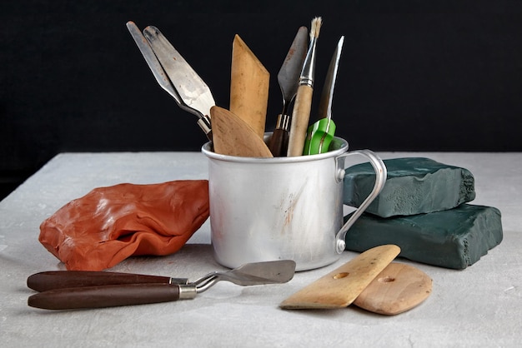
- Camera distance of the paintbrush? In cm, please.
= 84.5
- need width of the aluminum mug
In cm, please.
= 10.0
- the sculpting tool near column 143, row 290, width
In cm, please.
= 1.9
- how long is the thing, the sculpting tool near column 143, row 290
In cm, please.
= 18.2
